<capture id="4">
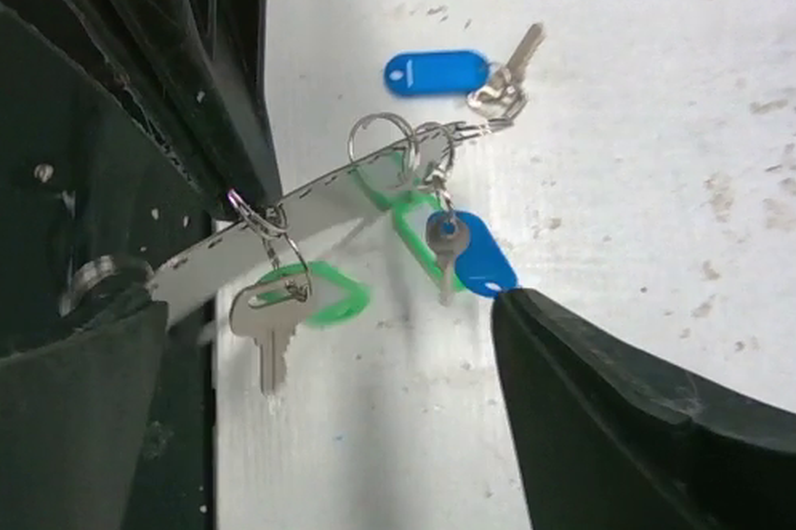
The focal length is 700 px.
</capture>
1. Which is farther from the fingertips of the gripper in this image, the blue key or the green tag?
The blue key
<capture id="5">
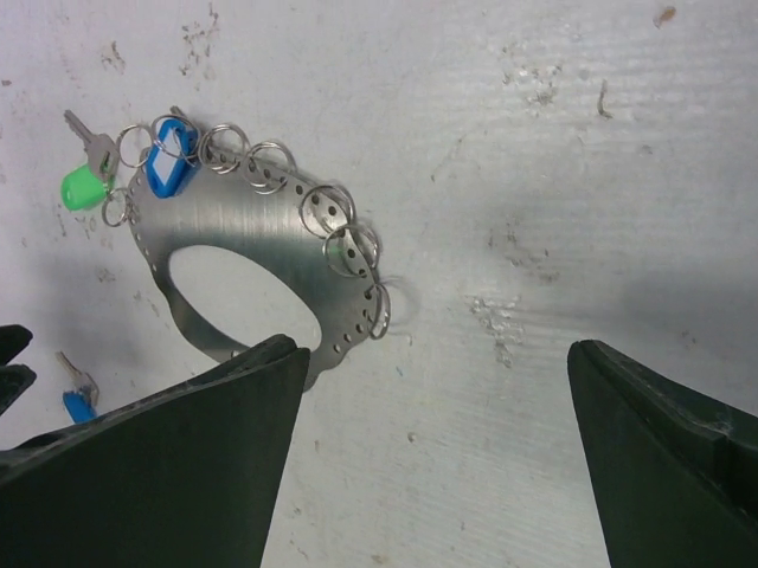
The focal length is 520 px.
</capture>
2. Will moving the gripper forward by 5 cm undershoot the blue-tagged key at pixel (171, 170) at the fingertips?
Yes
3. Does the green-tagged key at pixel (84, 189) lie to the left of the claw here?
Yes
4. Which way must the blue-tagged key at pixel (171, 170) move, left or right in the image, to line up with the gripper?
Right
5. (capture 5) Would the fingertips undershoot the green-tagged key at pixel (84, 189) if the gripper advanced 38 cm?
No
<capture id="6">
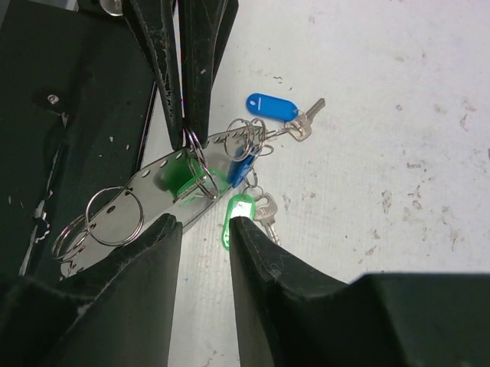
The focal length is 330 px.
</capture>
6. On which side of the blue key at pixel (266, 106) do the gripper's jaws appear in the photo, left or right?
Left
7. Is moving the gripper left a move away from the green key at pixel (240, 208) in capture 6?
Yes
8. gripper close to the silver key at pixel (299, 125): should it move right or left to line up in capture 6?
Right
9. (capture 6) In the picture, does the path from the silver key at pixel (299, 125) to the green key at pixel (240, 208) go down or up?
Down
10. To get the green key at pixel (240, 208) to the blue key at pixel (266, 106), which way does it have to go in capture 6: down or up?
Up
